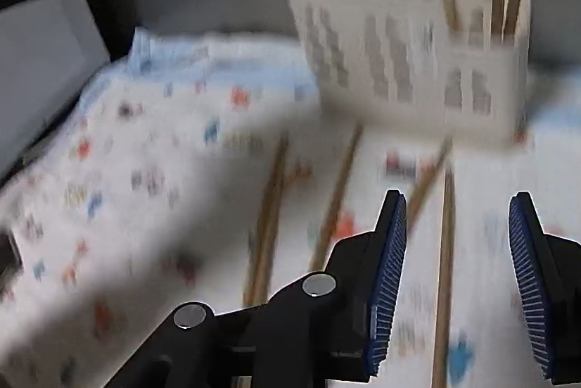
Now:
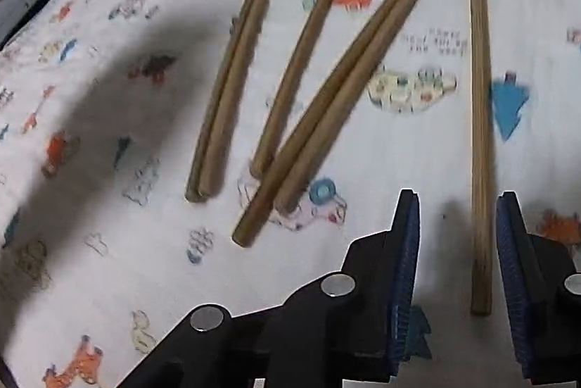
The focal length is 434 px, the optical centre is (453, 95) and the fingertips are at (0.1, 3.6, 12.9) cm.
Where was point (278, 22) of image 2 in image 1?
[287, 253]
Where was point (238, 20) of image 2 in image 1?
[255, 243]
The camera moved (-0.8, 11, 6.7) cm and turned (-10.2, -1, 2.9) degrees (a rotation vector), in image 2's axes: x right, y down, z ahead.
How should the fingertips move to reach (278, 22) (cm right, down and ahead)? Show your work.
Same point in image 1: (287, 253)
Lens distortion: too large to triangulate
Depth ≈ 23.8 cm
Right of the camera ≈ -10.3 cm
Down from the camera ≈ -4.3 cm
From the fingertips = (right, down, depth) - fingertips = (-10.3, -4.3, 23.8) - (0.1, 3.6, 12.9) = (-10.4, -7.9, 10.9) cm
Between the fingers? no
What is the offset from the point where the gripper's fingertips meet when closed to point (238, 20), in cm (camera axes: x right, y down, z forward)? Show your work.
Same point in image 1: (255, 243)
Lens distortion: too large to triangulate
Depth ≈ 23.7 cm
Right of the camera ≈ -13.0 cm
Down from the camera ≈ -4.6 cm
From the fingertips = (right, down, depth) - fingertips = (-13.0, -4.6, 23.7) - (0.1, 3.6, 12.9) = (-13.1, -8.2, 10.8) cm
Between the fingers? no
